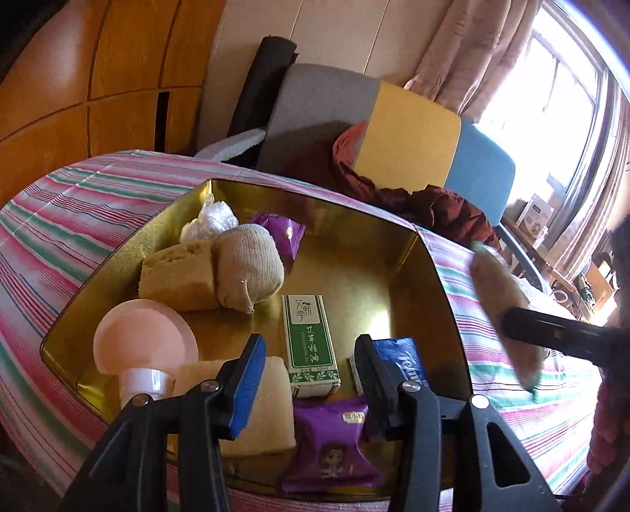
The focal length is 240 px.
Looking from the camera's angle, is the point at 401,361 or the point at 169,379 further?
the point at 401,361

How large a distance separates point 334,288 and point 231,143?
62.2 centimetres

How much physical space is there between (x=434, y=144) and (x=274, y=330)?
3.177 feet

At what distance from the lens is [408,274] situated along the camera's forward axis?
0.28 metres

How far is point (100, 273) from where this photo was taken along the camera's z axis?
5.03 inches

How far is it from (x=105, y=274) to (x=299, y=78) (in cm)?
99.4

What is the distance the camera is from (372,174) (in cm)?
87.0

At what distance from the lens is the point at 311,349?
147 mm

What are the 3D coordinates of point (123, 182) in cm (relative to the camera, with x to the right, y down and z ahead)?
(-33.8, -16.6, 31.9)

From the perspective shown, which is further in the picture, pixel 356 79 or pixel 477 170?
pixel 477 170

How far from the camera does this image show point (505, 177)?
30.64 inches

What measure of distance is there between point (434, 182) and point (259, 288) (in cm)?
94.0

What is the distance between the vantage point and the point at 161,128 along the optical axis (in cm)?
77.2

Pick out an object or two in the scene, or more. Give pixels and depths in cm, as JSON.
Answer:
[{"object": "sponge", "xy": [177, 276], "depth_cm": 16.6}, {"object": "green box", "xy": [311, 347], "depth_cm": 14.9}, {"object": "gold tray", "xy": [394, 252], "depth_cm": 29.9}, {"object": "pink cup", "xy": [142, 343], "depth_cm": 11.4}]

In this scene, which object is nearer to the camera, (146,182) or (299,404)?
(299,404)

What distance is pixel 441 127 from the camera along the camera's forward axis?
74.0cm

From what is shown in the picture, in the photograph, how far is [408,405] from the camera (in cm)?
6.9

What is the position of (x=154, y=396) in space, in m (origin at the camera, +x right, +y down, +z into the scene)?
(-0.084, 0.066, 0.099)
